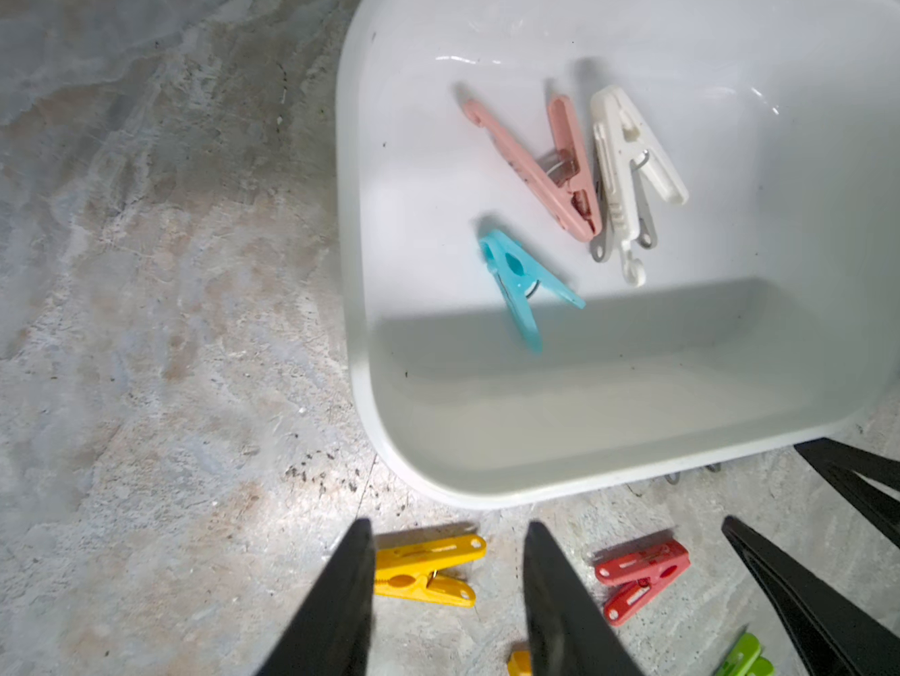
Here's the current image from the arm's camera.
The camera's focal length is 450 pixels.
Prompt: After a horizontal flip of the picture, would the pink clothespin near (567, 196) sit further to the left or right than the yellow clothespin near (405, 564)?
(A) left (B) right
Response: (A) left

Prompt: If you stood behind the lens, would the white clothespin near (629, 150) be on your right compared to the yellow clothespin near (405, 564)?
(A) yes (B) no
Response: (A) yes

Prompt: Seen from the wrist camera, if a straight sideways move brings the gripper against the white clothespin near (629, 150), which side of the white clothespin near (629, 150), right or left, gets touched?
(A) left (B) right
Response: (A) left

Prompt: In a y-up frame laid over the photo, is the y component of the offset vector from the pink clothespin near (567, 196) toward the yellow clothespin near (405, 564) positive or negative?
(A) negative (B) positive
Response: (A) negative

